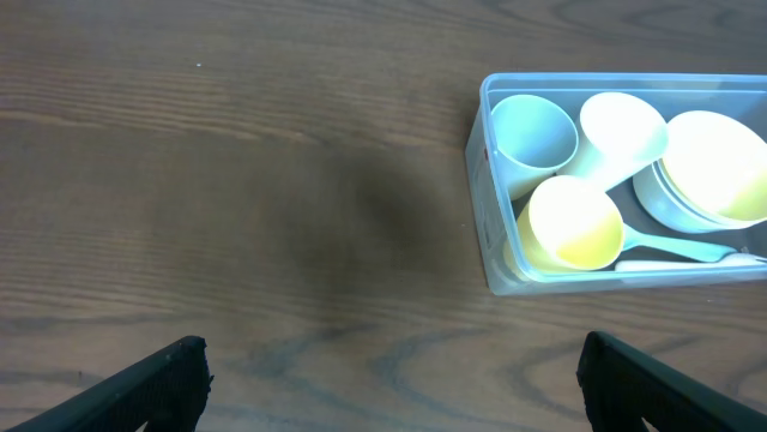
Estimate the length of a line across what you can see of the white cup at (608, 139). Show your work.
Real size ≈ 7.0 cm
Endpoints: (579, 128), (658, 158)
Size in pixels = √((658 − 579)² + (158 − 128)²) = 85 px
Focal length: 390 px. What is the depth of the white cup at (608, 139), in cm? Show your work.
Distance = focal length × real size ÷ size in pixels = 390 × 7.0 ÷ 85 = 32.1 cm
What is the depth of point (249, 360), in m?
0.32
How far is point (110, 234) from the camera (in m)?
0.35
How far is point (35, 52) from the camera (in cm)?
42.8
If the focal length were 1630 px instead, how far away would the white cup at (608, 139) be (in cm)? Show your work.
Distance = focal length × real size ÷ size in pixels = 1630 × 7.0 ÷ 85 = 134.2 cm
